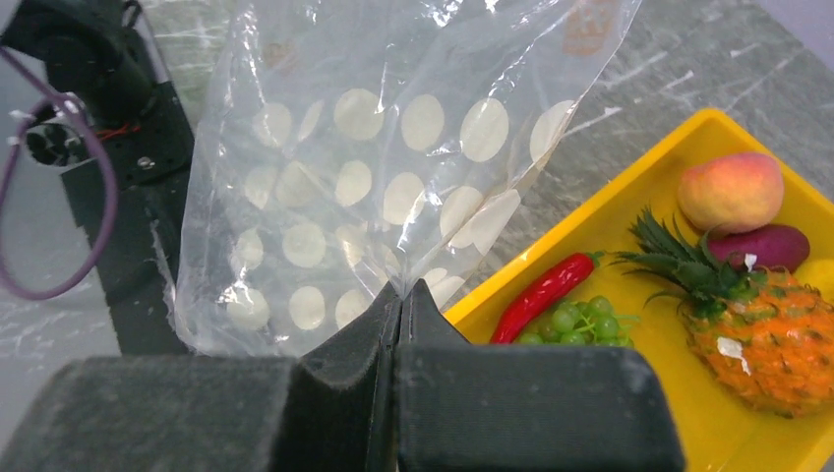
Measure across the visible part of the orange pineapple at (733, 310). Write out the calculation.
Physical size ≈ 8.5 cm
Endpoints: (704, 362), (758, 269)
Apparent size = √((758 − 704)² + (362 − 269)²) = 108 px
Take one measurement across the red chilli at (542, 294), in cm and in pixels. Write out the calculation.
Physical size ≈ 11.6 cm
Endpoints: (491, 338), (590, 254)
Apparent size = √((590 − 491)² + (338 − 254)²) = 130 px
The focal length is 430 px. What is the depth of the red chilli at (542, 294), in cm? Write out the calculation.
Depth = focal length × physical size ÷ apparent size = 430 × 11.6 ÷ 130 = 38.4 cm
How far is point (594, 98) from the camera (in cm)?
48.1
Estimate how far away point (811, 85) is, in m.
0.504
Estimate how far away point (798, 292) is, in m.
0.309
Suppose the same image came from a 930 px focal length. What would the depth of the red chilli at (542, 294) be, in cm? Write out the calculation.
Depth = focal length × physical size ÷ apparent size = 930 × 11.6 ÷ 130 = 83.0 cm
